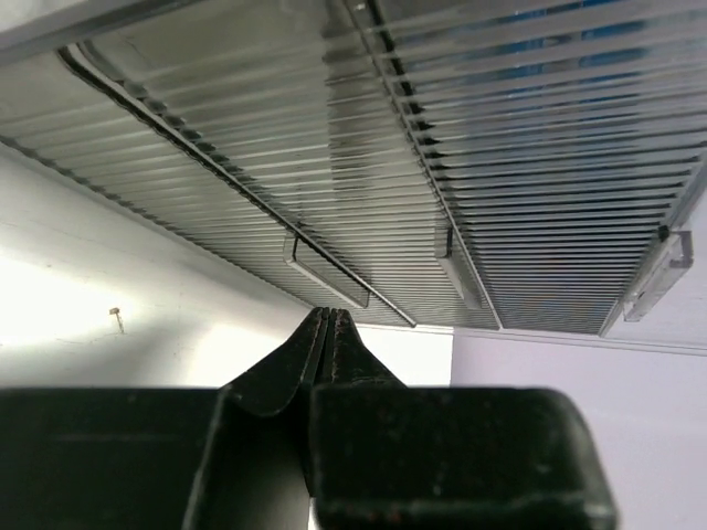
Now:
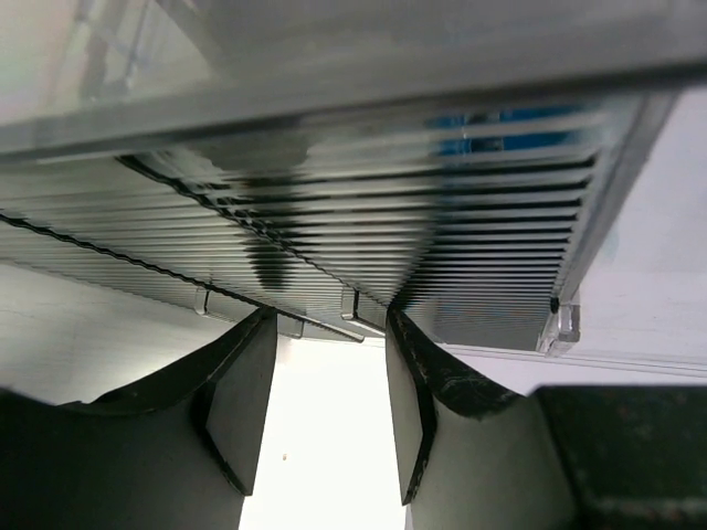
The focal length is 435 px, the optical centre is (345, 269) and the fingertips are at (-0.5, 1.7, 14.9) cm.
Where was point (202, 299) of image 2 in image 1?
[290, 246]
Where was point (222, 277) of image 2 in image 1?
[311, 207]
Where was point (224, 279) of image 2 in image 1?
[313, 212]
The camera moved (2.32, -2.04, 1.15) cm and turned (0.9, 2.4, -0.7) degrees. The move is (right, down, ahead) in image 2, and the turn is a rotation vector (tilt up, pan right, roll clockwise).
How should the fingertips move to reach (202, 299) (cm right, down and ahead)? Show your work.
Same point in image 1: (290, 246)
Lens distortion: small
With the camera's turn undone = (290, 246) rotated by (-0.9, -2.4, 0.7) degrees = (272, 252)
Disparity in x = 272 - 202 = 70 px
Pixels from centre = 272 - 345 = -73 px
Depth = (focal length × move right - pixels from centre × move ahead) / disparity = (435 × 2.32 - (-73) × 1.15) / 70 = (1009.2 - (-83.95)) / 70 = 1093.15 / 70 = 15.6 cm
Right of the camera = (x - centre x) × depth / focal length = (202 - 345) × 15.6 / 435 = -5.1 cm
Down from the camera = (y - centre y) × depth / focal length = (299 - 269) × 15.6 / 435 = 1.1 cm
From the fingertips = (right, down, depth) - fingertips = (-5.1, 1.1, 15.6) - (-0.5, 1.7, 14.9) = (-4.6, -0.6, 0.7) cm
Between the fingers? maybe
